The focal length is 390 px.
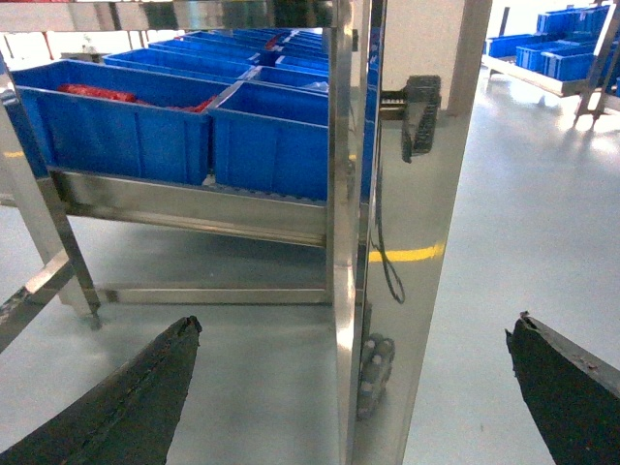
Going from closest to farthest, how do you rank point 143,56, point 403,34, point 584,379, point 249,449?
point 584,379, point 403,34, point 249,449, point 143,56

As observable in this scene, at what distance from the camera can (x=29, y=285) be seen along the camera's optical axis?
0.72 metres

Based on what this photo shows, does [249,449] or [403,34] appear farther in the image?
[249,449]

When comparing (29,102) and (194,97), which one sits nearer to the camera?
(29,102)

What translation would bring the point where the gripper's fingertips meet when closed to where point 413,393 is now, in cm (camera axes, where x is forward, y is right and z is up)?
(16.1, 5.7, -8.0)

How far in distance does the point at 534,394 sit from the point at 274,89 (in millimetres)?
1124

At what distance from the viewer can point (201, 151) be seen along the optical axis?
2.781ft

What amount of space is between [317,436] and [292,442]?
0.149 feet

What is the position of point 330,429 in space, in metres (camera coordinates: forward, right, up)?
(0.701, 0.027, -0.340)

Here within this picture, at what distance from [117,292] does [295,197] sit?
0.48 meters

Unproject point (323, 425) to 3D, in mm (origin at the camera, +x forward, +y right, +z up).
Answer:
(706, 13, -335)

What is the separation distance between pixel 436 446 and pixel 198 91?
3.357ft

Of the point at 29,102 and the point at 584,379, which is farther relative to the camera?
the point at 29,102

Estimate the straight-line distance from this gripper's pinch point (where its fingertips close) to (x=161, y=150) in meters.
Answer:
0.84

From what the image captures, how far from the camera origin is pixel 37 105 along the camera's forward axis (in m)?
0.79

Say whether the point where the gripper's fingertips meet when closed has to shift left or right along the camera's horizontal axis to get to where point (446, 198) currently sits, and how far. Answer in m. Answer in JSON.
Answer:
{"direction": "right", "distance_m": 0.049}

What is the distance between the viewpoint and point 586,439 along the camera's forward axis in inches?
2.93

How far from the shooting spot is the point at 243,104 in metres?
1.06

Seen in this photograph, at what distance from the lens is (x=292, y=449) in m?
0.67

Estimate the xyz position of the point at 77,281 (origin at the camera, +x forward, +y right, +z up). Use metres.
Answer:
(0.817, -0.500, -0.084)

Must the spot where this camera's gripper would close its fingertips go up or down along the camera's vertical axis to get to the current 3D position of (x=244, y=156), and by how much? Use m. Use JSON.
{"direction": "up", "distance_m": 0.210}

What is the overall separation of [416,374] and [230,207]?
26.81 inches

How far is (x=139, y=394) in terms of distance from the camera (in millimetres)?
77

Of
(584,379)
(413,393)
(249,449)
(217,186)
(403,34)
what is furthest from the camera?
(217,186)

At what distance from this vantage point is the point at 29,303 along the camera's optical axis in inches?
27.27

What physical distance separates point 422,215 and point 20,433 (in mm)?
835

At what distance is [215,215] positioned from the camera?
872 mm
